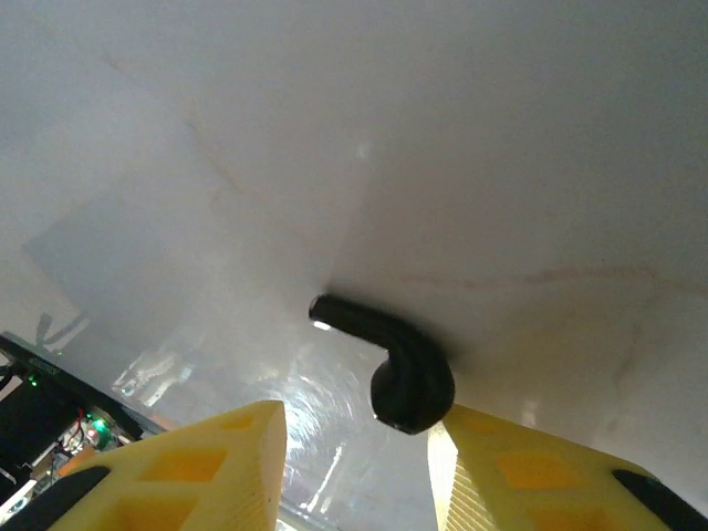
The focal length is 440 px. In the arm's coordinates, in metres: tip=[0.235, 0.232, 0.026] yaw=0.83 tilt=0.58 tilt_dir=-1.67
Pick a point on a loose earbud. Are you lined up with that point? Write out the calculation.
Loose earbud: pixel (398, 360)
Where the gripper would land: (382, 375)
Offset right in the image ~ 0.006 m
Offset up in the image ~ 0.020 m
Image right, in the arm's axes = (cos(yaw), sin(yaw)) = (cos(0.83), sin(0.83)) = (0.675, 0.738)
Image up, in the arm's axes = (-sin(yaw), cos(yaw)) = (-0.738, 0.675)
Move = offset right * image right + offset up * image up = 0.006 * (0.675, 0.738) + 0.020 * (-0.738, 0.675) = (-0.011, 0.018) m
Target = tip + move = (0.235, 0.232) + (-0.011, 0.018) = (0.224, 0.250) m
Length of the move = sqrt((-0.011)**2 + 0.018**2) = 0.021 m
Lined up (within 0.02 m)? 0.021 >= 0.02, so no
